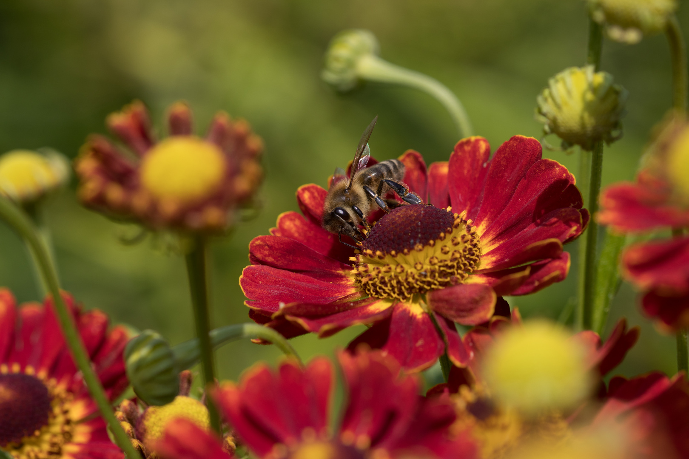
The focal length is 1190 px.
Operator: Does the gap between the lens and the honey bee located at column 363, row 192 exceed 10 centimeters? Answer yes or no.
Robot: Yes.
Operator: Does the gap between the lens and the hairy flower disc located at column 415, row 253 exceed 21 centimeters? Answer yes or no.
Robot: No.
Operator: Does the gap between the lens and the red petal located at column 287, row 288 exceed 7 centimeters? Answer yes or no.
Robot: Yes.
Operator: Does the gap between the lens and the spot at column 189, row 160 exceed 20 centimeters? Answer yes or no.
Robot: No.
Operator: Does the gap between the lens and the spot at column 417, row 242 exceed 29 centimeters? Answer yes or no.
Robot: No.
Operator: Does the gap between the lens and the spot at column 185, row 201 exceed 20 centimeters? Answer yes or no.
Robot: No.
